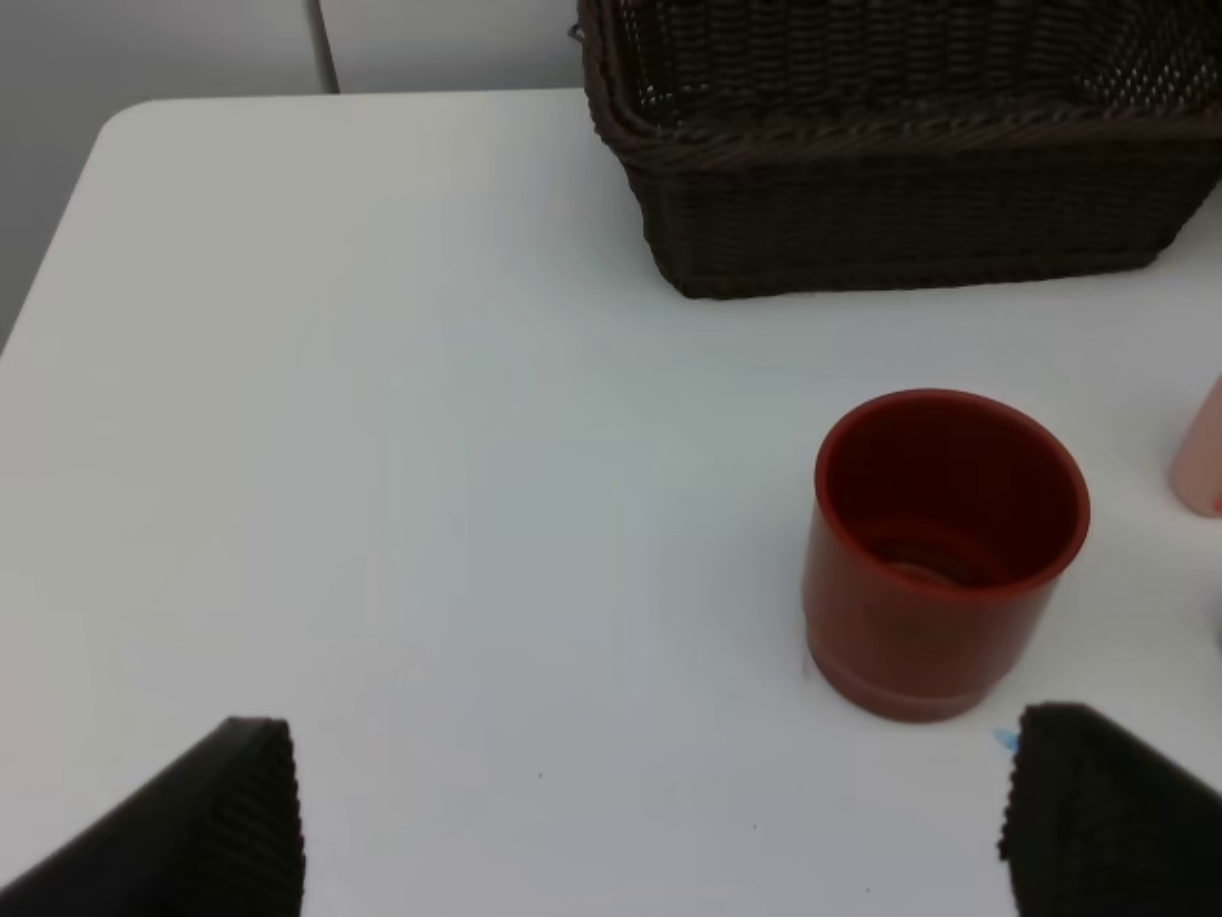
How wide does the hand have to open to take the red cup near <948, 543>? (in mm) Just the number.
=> 79
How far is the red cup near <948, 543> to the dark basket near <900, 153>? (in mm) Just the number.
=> 162
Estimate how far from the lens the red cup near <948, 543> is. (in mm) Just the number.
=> 442
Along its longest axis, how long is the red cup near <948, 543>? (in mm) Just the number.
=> 116
